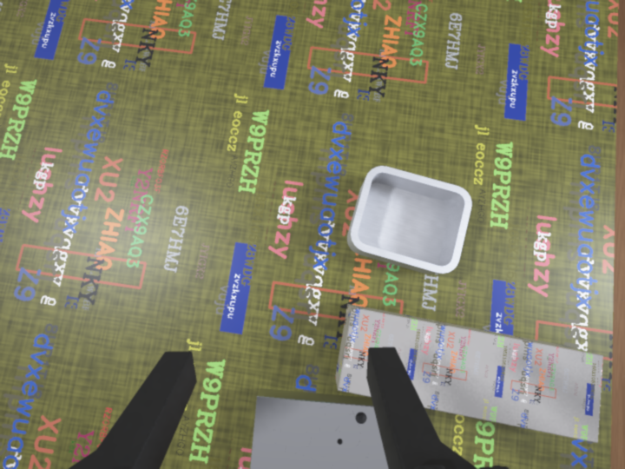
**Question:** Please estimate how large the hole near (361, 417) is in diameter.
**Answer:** 1.0 cm.

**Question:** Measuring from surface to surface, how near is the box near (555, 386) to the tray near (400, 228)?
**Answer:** 4.4 cm.

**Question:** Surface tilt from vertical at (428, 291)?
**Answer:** 90 deg.

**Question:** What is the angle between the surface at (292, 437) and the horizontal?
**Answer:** 0 deg.

